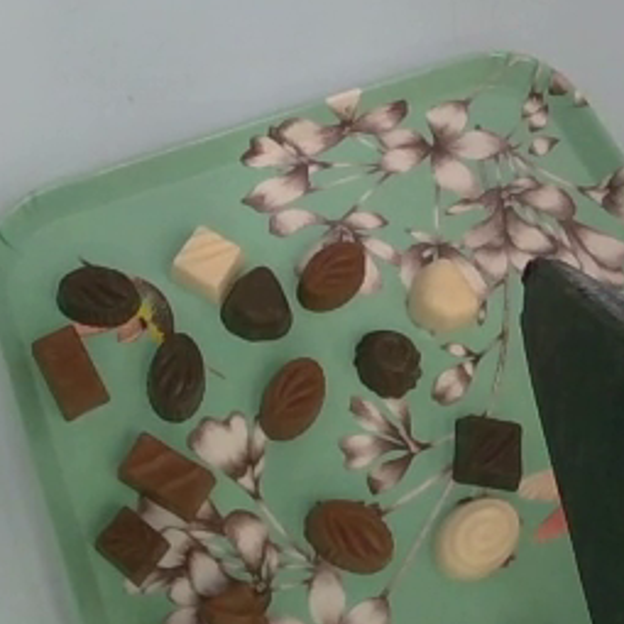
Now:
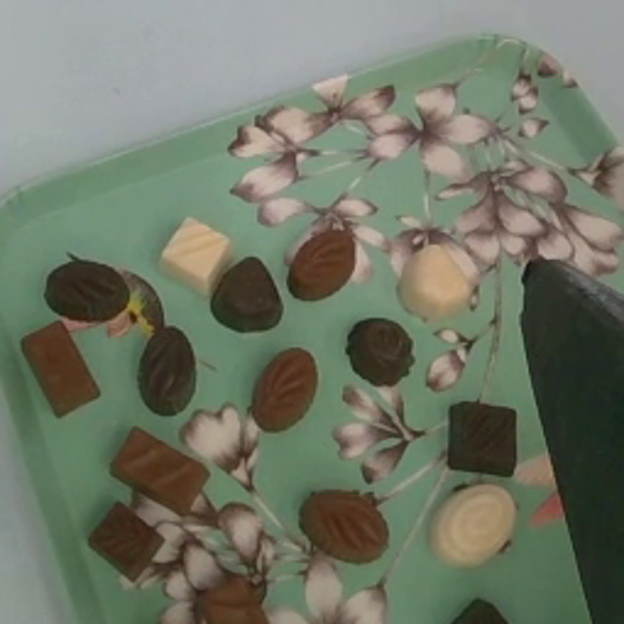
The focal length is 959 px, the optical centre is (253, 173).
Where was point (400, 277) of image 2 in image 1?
[409, 290]
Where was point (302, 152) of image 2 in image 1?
[314, 165]
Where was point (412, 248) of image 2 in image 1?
[421, 261]
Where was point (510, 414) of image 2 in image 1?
[515, 429]
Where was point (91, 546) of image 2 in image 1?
[98, 550]
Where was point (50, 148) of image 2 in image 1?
[64, 153]
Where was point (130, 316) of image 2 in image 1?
[141, 323]
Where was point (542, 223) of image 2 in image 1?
[550, 240]
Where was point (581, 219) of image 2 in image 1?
[589, 237]
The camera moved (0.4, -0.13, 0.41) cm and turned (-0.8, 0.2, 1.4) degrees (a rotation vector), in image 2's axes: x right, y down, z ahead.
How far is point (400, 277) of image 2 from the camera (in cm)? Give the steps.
Match in image 1: (409, 290)
Lens distortion: small
Without the rotation = (409, 290) rotated by (0.8, -0.2, -1.4) degrees = (408, 273)
Parallax in x = 408 − 400 = 8 px, too small to triangulate
Depth ≈ 43.0 cm
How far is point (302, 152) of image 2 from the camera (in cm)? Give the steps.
Match in image 1: (314, 165)
Lens distortion: small
Without the rotation = (314, 165) rotated by (0.8, -0.2, -1.4) degrees = (310, 150)
Parallax in x = 310 − 302 = 8 px, too small to triangulate
Depth ≈ 46.2 cm
